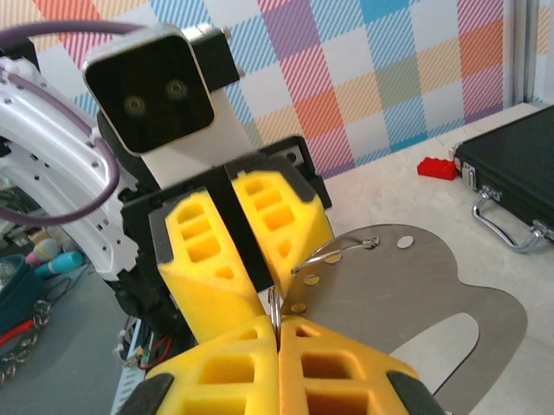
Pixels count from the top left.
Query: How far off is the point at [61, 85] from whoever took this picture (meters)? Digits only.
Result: 0.633
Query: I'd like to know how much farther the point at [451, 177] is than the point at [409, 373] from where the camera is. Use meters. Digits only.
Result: 0.514
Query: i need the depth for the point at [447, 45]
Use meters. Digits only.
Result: 0.671
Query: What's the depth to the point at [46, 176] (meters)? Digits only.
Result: 0.372
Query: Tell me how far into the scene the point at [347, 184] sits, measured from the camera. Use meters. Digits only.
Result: 0.688
